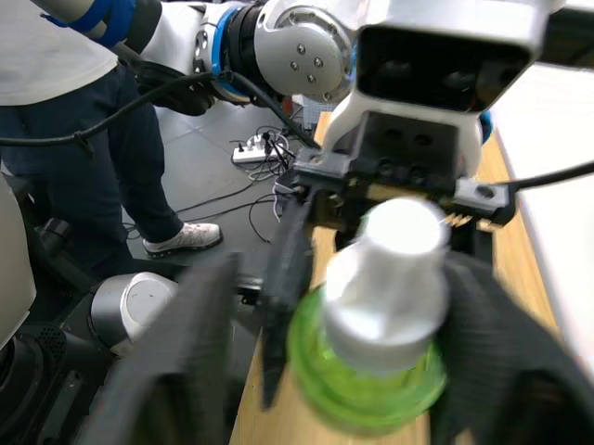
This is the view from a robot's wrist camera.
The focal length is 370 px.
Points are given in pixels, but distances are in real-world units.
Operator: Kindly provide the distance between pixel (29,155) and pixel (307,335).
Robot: 693 millimeters
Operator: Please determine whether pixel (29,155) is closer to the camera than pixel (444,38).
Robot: no
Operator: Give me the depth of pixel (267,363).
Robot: 98 millimeters
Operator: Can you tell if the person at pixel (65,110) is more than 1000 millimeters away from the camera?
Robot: no
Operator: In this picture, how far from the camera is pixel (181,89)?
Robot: 267 millimeters
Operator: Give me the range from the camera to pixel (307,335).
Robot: 91 millimeters
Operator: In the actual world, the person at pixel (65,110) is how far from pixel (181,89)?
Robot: 460 millimeters
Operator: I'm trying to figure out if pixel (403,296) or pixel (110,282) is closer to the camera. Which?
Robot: pixel (403,296)
